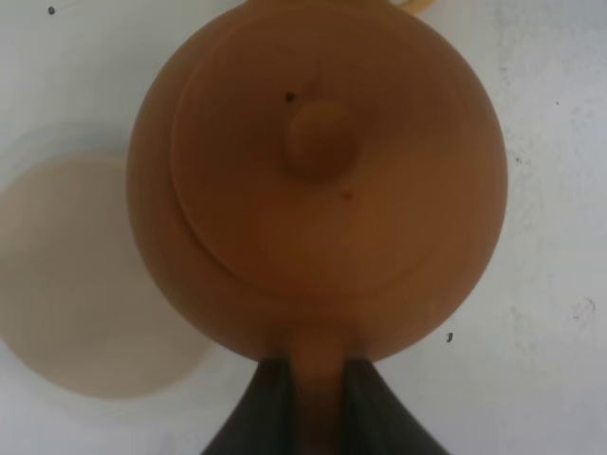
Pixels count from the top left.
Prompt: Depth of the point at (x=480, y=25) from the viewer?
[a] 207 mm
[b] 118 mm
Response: [a]

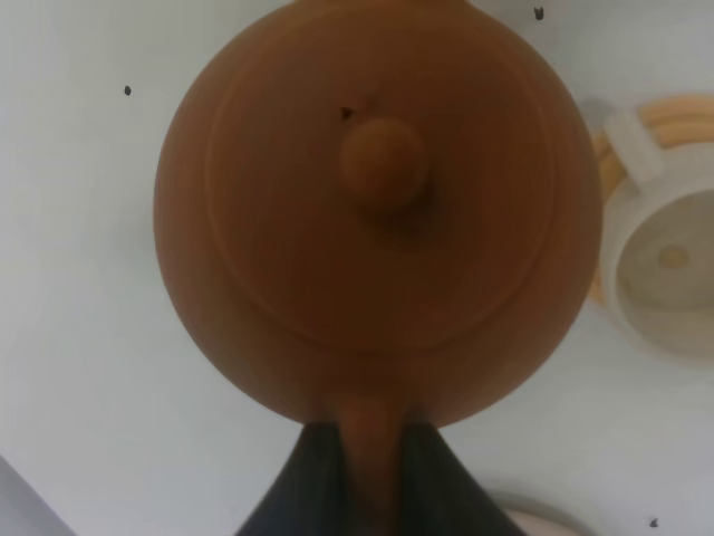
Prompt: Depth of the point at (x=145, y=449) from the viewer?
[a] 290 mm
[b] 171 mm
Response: [a]

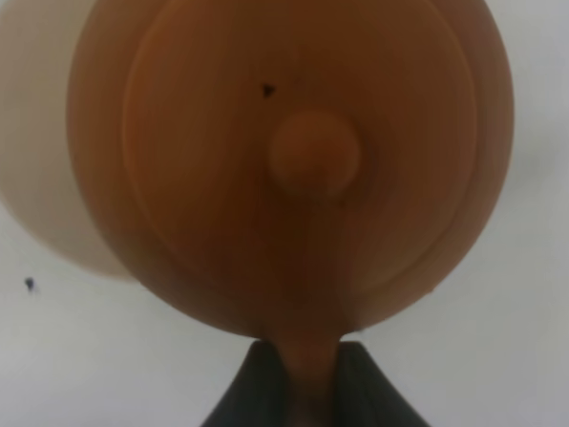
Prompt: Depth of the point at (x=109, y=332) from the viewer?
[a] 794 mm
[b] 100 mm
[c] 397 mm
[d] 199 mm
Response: [d]

